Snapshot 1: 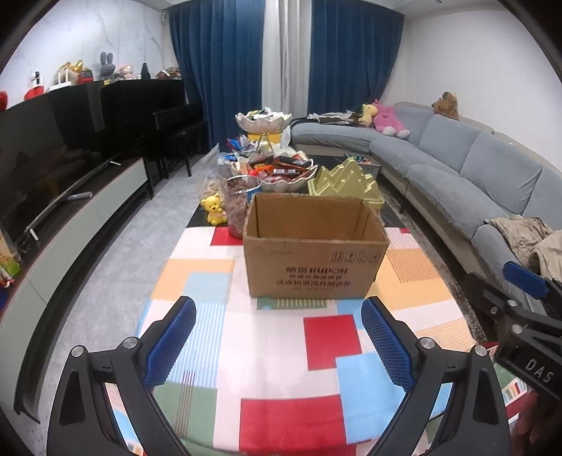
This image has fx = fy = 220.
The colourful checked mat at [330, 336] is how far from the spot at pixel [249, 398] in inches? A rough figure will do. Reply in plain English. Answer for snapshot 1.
The direct distance between the spot at pixel [249, 398] and the colourful checked mat at [330, 336] works out to 7 inches.

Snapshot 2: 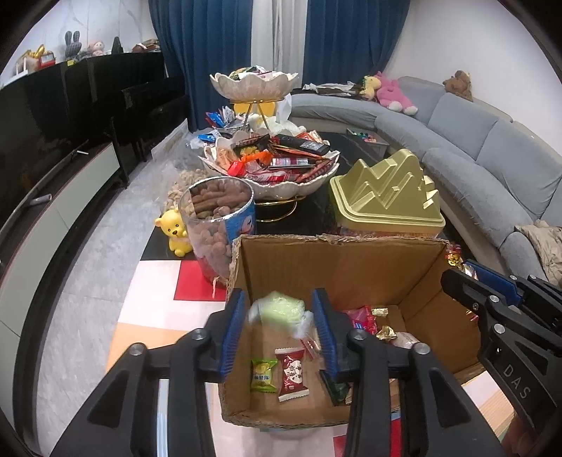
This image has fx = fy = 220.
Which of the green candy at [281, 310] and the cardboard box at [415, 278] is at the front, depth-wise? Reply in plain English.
Between the green candy at [281, 310] and the cardboard box at [415, 278], the one closer to the camera is the green candy.

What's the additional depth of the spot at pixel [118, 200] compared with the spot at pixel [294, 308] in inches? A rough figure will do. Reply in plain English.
The depth gap between the spot at pixel [294, 308] and the farther spot at pixel [118, 200] is 43 inches.

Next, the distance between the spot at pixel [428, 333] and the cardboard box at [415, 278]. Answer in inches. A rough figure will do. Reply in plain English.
Measured in 3D, the distance from the spot at pixel [428, 333] to the cardboard box at [415, 278] is 3 inches.

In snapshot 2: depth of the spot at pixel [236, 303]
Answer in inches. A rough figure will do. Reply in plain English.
The camera sees the spot at pixel [236, 303] at a depth of 4 inches.

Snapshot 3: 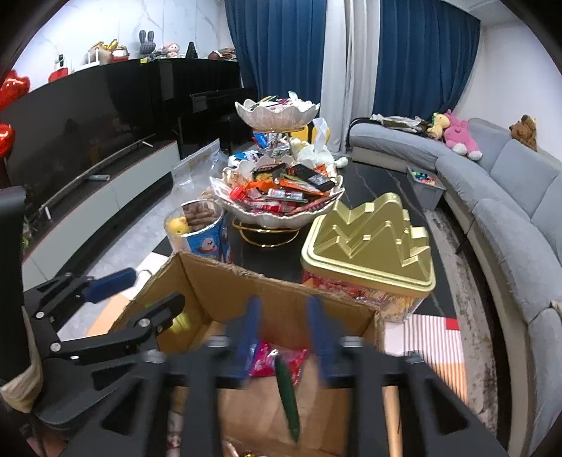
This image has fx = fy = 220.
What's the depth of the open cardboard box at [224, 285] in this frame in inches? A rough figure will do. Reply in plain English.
The open cardboard box at [224, 285] appears at a camera distance of 9 inches.

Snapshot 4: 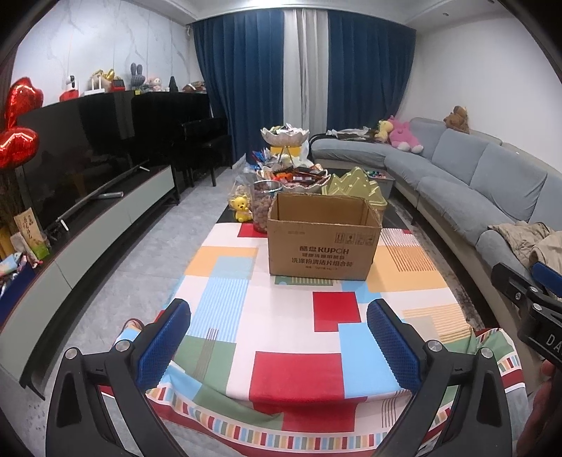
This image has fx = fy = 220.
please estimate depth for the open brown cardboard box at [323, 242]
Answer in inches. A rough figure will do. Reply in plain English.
The distance between the lens and the open brown cardboard box at [323, 242] is 17 inches.

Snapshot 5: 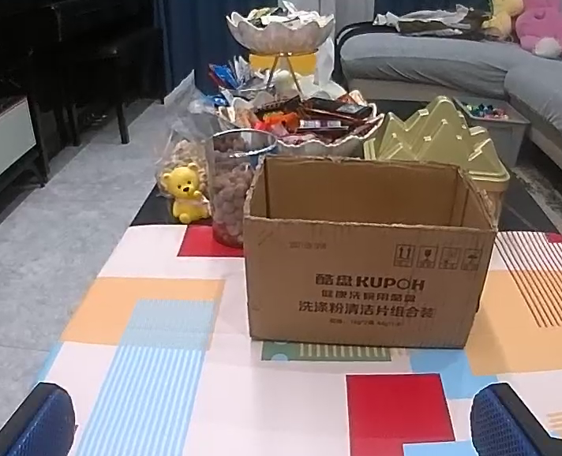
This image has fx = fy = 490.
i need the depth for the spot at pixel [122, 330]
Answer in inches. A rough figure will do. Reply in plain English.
From the lens, the spot at pixel [122, 330] is about 21 inches away.

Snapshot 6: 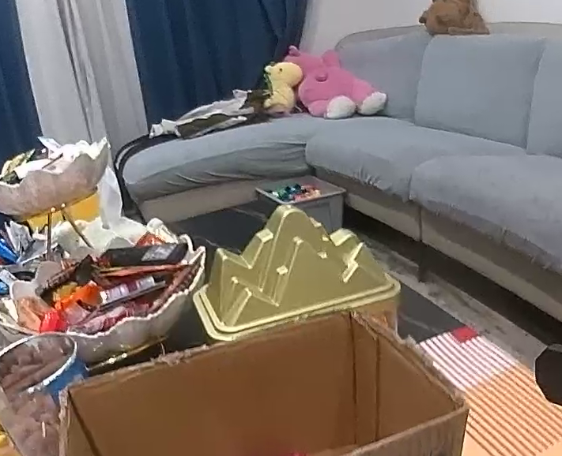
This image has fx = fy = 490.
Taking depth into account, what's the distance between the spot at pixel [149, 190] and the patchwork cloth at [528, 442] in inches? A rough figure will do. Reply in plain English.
The straight-line distance between the spot at pixel [149, 190] and the patchwork cloth at [528, 442] is 69 inches.

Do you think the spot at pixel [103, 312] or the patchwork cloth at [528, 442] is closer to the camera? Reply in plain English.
Weighing the spot at pixel [103, 312] against the patchwork cloth at [528, 442] for camera distance, the nearer is the patchwork cloth at [528, 442].

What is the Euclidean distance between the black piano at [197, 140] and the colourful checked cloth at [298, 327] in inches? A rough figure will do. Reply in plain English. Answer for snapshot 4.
Measured in 3D, the distance from the black piano at [197, 140] to the colourful checked cloth at [298, 327] is 80 inches.

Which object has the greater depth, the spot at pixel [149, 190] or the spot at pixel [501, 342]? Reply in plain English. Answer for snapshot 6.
Of the two, the spot at pixel [149, 190] and the spot at pixel [501, 342], the farther is the spot at pixel [149, 190].

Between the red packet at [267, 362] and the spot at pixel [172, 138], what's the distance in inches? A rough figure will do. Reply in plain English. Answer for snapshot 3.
The red packet at [267, 362] and the spot at pixel [172, 138] sit about 69 inches from each other.

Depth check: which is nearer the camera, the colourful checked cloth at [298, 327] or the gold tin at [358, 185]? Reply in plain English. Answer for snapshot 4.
Out of the colourful checked cloth at [298, 327] and the gold tin at [358, 185], closest to the camera is the colourful checked cloth.

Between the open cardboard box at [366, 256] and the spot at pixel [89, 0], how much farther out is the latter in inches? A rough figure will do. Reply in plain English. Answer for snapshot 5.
From the camera, the spot at pixel [89, 0] is more distant than the open cardboard box at [366, 256] by 55 inches.

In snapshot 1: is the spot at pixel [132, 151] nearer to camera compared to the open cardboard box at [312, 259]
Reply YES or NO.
NO

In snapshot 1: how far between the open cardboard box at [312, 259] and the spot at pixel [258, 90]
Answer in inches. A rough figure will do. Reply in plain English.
The actual distance between the open cardboard box at [312, 259] and the spot at pixel [258, 90] is close to 102 inches.

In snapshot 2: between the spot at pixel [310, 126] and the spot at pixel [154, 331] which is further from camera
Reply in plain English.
Given the spot at pixel [310, 126] and the spot at pixel [154, 331], the farther one from the lens is the spot at pixel [310, 126].

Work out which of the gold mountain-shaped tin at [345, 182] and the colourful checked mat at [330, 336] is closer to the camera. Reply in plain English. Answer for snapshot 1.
For the gold mountain-shaped tin at [345, 182] versus the colourful checked mat at [330, 336], closer to the camera is the colourful checked mat.

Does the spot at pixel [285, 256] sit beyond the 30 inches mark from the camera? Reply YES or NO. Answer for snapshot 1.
NO

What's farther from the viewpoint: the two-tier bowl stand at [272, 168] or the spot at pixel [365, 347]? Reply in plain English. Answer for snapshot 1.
Seen from the camera, of the two-tier bowl stand at [272, 168] and the spot at pixel [365, 347] the further one is the two-tier bowl stand at [272, 168].

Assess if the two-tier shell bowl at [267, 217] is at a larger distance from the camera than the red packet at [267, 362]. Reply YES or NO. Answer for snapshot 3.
YES

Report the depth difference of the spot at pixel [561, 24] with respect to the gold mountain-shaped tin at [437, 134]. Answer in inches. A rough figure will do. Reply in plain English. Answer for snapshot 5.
Depth-wise, the spot at pixel [561, 24] exceeds the gold mountain-shaped tin at [437, 134] by 58 inches.

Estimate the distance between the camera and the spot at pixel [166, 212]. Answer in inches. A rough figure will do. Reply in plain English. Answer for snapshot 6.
The spot at pixel [166, 212] appears at a camera distance of 78 inches.

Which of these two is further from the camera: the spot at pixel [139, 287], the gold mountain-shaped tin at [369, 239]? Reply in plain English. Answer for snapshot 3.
Of the two, the spot at pixel [139, 287] and the gold mountain-shaped tin at [369, 239], the farther is the spot at pixel [139, 287].

